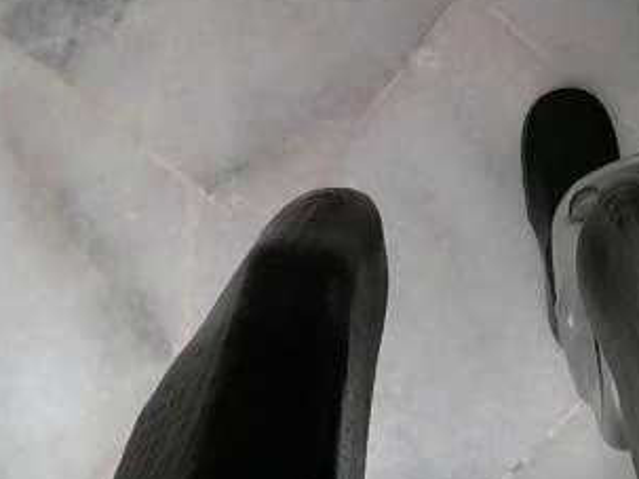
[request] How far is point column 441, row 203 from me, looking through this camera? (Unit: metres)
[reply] approximately 0.639 m
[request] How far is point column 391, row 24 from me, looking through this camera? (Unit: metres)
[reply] approximately 0.631 m
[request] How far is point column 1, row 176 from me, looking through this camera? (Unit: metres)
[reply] approximately 0.721 m
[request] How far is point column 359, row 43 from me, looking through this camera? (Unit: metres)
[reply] approximately 0.638 m
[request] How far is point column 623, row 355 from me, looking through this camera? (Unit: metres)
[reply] approximately 0.084 m
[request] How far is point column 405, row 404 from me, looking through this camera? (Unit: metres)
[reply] approximately 0.665 m
